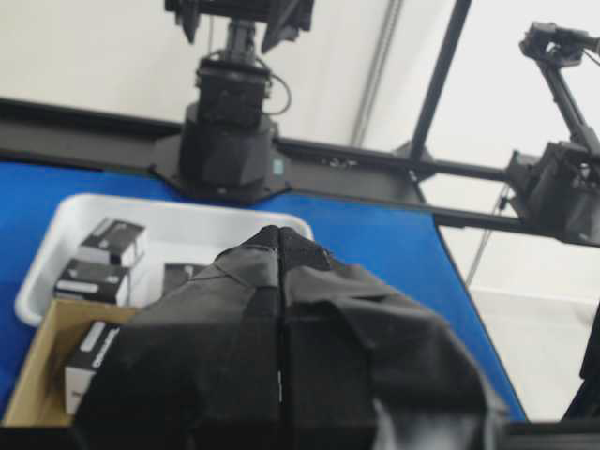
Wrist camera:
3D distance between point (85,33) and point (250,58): 0.83 m
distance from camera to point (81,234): 0.67 m
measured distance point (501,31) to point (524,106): 0.24 m
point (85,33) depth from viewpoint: 1.41 m
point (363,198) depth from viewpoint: 0.86 m
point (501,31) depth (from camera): 1.56 m
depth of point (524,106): 1.69 m
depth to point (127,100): 1.51 m
